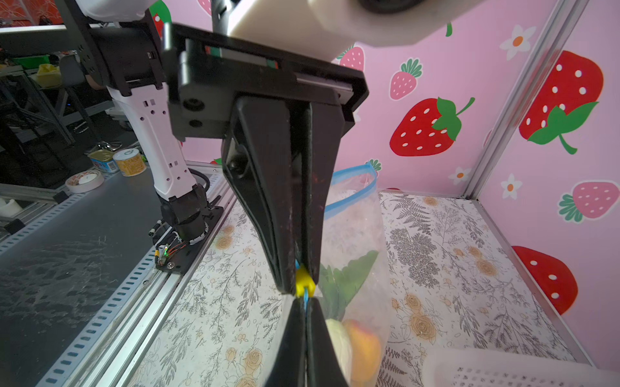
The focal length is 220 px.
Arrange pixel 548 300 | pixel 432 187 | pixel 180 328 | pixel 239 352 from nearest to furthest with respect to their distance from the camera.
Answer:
pixel 239 352, pixel 180 328, pixel 548 300, pixel 432 187

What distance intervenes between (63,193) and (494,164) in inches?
50.47

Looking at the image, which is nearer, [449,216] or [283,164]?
[283,164]

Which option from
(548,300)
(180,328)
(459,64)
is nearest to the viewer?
(180,328)

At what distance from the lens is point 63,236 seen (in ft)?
1.801

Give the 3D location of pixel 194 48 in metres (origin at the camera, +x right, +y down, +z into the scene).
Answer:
(-0.044, -0.051, 0.085)

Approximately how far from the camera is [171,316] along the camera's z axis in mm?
407

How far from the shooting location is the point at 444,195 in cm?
73.1

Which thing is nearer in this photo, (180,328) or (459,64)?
(180,328)

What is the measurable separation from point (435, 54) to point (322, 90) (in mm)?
580

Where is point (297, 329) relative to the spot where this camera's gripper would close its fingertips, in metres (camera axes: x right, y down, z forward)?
(-0.002, -0.005, -0.020)

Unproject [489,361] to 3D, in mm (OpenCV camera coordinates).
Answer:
(224, 199, 266)

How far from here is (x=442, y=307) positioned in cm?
41.9

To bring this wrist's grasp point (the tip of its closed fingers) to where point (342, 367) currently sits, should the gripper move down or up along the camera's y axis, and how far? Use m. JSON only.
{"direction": "down", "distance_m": 0.130}

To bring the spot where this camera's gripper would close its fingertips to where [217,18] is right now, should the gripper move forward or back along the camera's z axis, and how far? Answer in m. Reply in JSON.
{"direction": "forward", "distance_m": 0.028}

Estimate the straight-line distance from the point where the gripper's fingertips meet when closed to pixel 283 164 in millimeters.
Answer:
61

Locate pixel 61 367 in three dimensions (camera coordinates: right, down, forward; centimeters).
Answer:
(-39.0, 26.9, 34.6)

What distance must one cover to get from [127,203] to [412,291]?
794mm

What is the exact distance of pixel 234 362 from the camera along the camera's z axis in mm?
353

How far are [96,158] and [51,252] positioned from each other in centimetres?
36.5

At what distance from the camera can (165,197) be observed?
0.422 metres

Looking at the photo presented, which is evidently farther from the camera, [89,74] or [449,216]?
[449,216]

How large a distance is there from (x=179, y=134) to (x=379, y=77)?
1.901 feet

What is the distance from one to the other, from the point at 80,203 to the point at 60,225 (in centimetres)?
8.3

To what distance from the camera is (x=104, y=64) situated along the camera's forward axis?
0.281 meters

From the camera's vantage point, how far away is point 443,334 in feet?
1.256

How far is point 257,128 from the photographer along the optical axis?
9.1 cm
